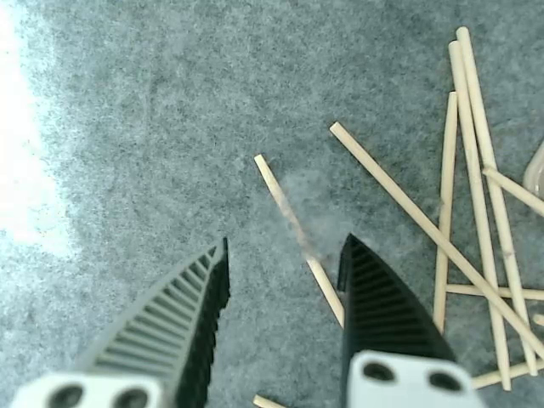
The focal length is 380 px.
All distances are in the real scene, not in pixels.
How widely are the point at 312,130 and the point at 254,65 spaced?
41 mm

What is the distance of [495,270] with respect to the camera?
198 millimetres

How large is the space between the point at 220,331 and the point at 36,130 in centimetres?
13.2

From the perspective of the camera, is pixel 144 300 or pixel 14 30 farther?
pixel 14 30

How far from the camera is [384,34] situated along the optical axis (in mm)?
180

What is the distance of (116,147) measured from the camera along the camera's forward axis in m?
0.18

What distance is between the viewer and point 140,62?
178 millimetres

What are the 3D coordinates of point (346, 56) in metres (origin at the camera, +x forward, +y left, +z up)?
(0.181, -0.035, 0.071)

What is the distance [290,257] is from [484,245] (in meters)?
0.10

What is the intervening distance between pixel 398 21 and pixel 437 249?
0.11m

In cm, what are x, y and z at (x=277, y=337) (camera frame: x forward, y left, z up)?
(20.2, -0.3, -6.8)

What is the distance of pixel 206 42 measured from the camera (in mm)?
178

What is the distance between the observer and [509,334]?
206 mm

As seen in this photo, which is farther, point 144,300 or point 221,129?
point 221,129

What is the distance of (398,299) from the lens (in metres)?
0.10

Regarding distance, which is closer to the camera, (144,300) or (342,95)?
(144,300)

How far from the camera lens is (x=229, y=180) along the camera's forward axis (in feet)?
0.62

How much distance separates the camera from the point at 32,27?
0.17 metres

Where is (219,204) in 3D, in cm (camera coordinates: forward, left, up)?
(18.9, 2.6, 0.1)

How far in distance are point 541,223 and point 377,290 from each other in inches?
5.68

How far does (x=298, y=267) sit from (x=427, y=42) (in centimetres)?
12.4
